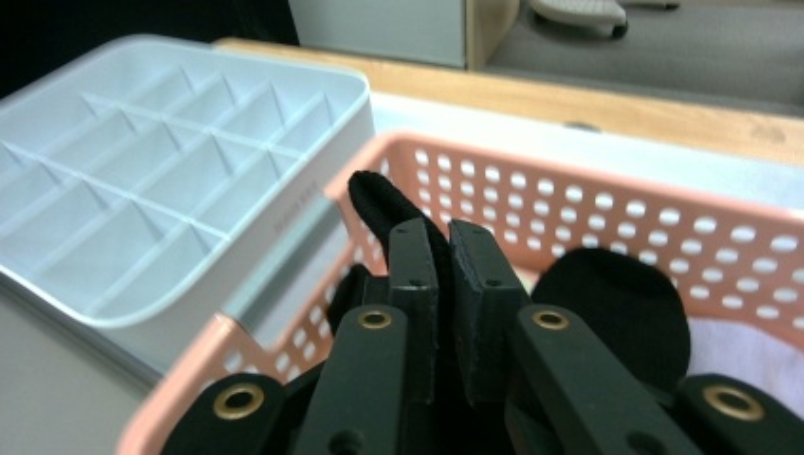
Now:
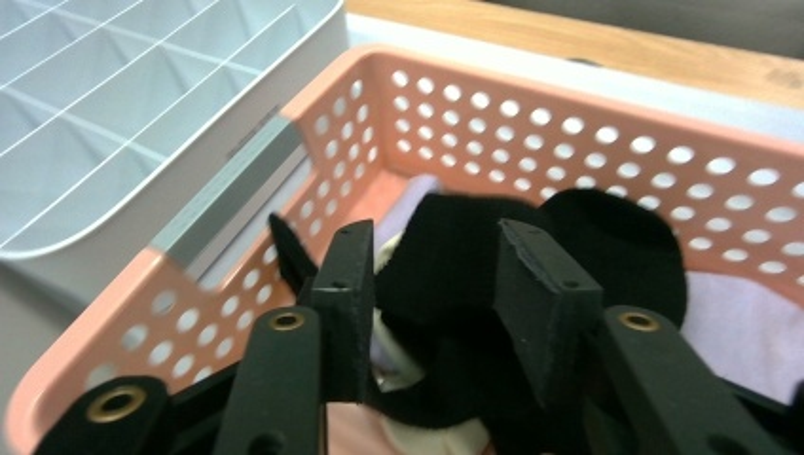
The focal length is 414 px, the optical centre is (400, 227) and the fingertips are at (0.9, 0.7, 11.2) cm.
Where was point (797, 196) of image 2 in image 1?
[775, 248]
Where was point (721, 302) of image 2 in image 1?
[723, 345]
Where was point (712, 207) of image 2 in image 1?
[704, 260]
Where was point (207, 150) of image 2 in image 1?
[260, 225]
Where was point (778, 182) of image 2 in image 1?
[756, 237]
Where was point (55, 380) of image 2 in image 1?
[153, 426]
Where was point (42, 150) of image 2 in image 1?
[113, 228]
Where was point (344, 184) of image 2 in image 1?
[375, 249]
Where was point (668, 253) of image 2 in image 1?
[670, 302]
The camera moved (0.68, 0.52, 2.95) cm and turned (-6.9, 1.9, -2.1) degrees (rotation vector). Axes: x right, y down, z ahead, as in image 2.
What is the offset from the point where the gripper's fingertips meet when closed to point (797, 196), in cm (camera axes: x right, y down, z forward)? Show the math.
Same point in image 1: (775, 248)
Lens distortion: small
With the camera's turn undone = (775, 248) rotated by (6.9, -1.9, 2.1) degrees = (750, 211)
Disparity in x = 750 - 797 = -47 px
Pixels from centre = 750 - 400 = 350 px
Depth = (focal length * move right - pixels from centre * move ahead) / disparity = (414 * 0.68 - 350 * 2.95) / (-47) = (281.52 - 1032.5) / (-47) = -750.98 / (-47) = 16.0 cm
Right of the camera: about 15.5 cm
Down from the camera: about -1.2 cm
From the fingertips = (right, down, depth) - fingertips = (15.5, -1.2, 16.0) - (0.9, 0.7, 11.2) = (14.6, -1.9, 4.8) cm
Would closing now pinch that exact spot? no
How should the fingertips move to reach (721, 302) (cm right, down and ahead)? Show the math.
Same point in image 1: (723, 345)
Lens distortion: small
With the camera's turn undone = (723, 345) rotated by (6.9, -1.9, 2.1) degrees = (690, 301)
Disparity in x = 690 - 721 = -31 px
Pixels from centre = 690 - 400 = 290 px
Depth = (focal length * move right - pixels from centre * move ahead) / disparity = (414 * 0.68 - 290 * 2.95) / (-31) = (281.52 - 855.5) / (-31) = -573.98 / (-31) = 18.5 cm
Right of the camera: about 14.5 cm
Down from the camera: about 3.4 cm
From the fingertips = (right, down, depth) - fingertips = (14.5, 3.4, 18.5) - (0.9, 0.7, 11.2) = (13.6, 2.7, 7.3) cm
Would closing now pinch that exact spot? no
